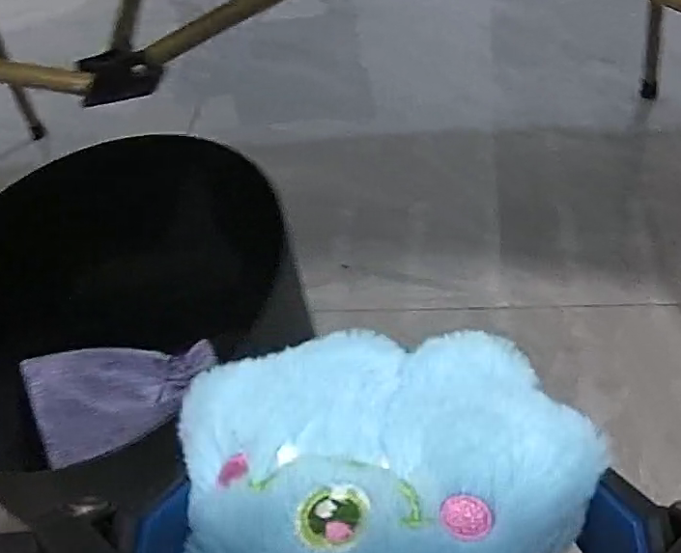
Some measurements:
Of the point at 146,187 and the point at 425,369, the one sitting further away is the point at 146,187.
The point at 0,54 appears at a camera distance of 851 millimetres.
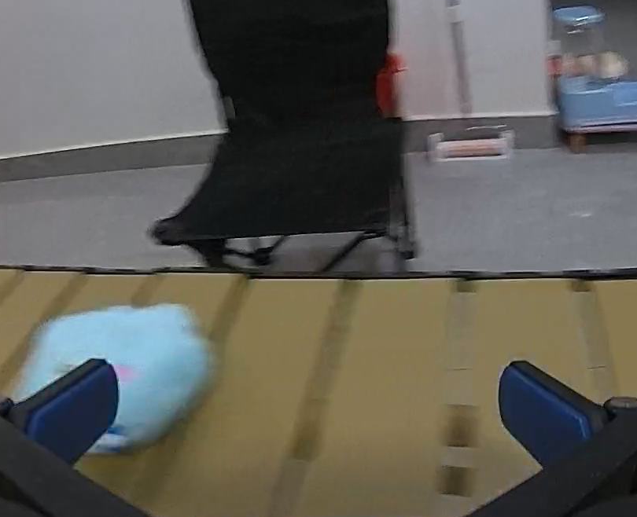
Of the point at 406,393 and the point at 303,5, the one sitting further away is the point at 303,5.
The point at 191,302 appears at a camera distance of 317 millimetres.
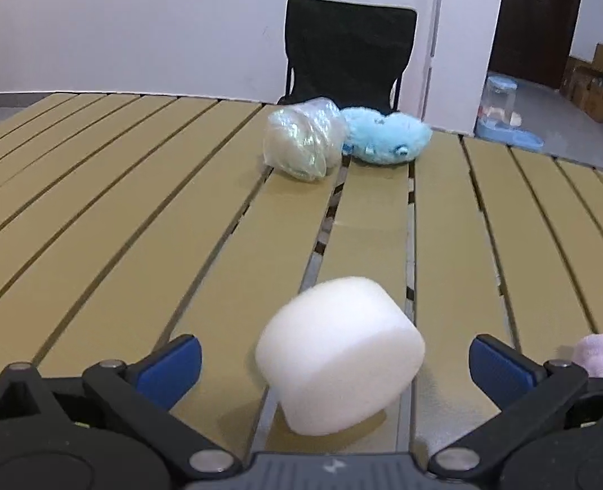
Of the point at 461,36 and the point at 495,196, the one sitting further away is the point at 461,36.
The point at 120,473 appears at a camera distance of 54 millimetres.
